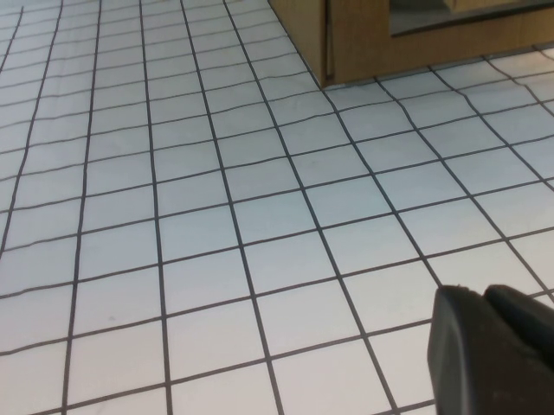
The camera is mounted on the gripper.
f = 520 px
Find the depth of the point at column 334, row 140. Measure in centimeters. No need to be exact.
About 36 cm.
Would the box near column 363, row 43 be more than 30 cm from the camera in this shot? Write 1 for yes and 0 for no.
1
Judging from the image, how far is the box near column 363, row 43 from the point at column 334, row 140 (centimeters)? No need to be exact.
Roughly 8 cm.
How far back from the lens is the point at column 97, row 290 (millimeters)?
It's about 284 mm away.
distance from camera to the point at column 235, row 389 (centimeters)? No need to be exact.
Close to 23 cm.
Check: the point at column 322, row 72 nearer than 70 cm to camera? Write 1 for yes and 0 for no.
1
